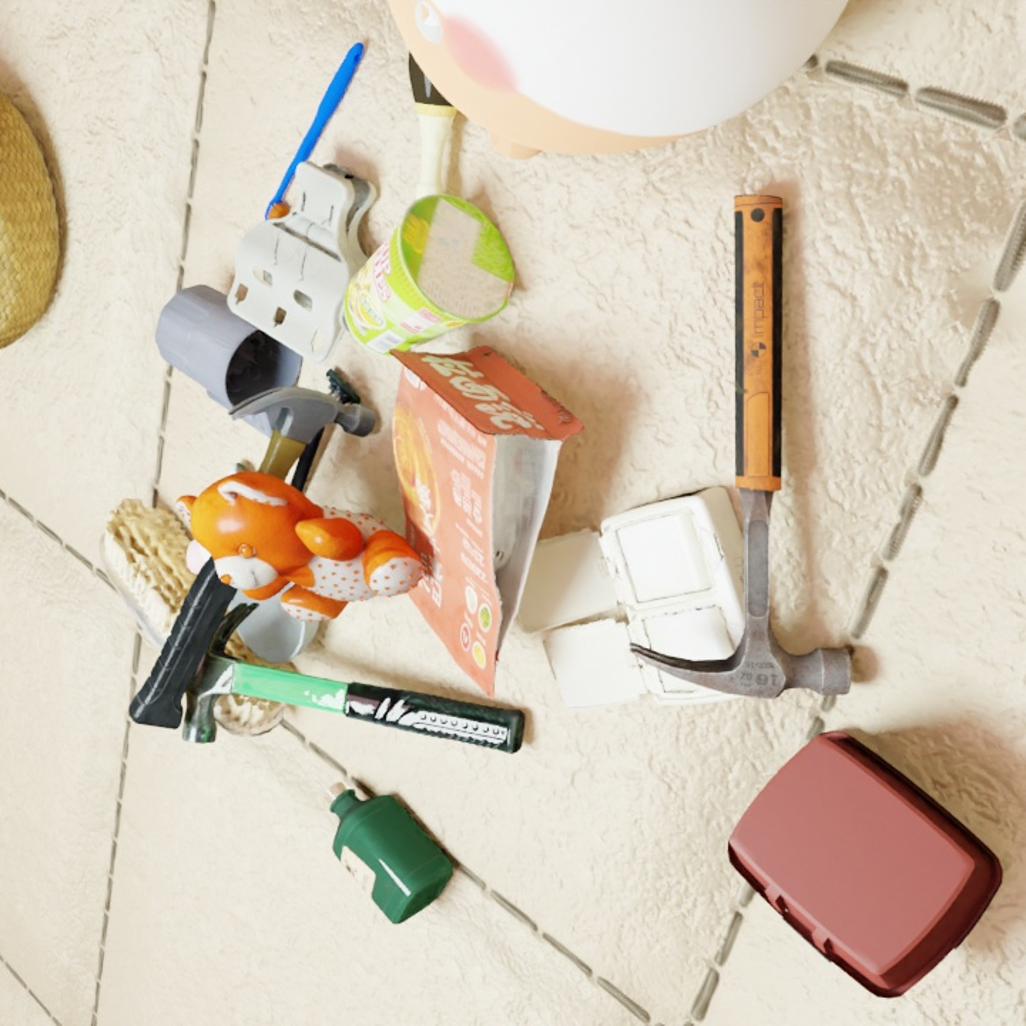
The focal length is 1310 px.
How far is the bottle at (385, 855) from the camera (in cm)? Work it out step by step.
Edge pixels: (339, 791), (431, 902)
True span ≈ 12.8 cm
Apparent span = √((431 - 339)² + (902 - 791)²) = 144 px
Distance = focal length × true span / apparent span = 1310 × 12.8 / 144 = 116.4 cm
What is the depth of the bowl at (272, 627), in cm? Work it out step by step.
Edge pixels: (252, 612), (303, 651)
True span ≈ 5.9 cm
Apparent span = √((303 - 252)² + (651 - 612)²) = 64 px
Distance = focal length × true span / apparent span = 1310 × 5.9 / 64 = 120.8 cm
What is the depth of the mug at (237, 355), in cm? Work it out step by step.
Edge pixels: (178, 291), (293, 385)
True span ≈ 13.0 cm
Apparent span = √((293 - 178)² + (385 - 291)²) = 149 px
Distance = focal length × true span / apparent span = 1310 × 13.0 / 149 = 114.3 cm
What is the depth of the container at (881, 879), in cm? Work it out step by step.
Edge pixels: (767, 782), (956, 947)
True span ≈ 15.7 cm
Apparent span = √((956 - 767)² + (947 - 782)²) = 251 px
Distance = focal length × true span / apparent span = 1310 × 15.7 / 251 = 81.9 cm
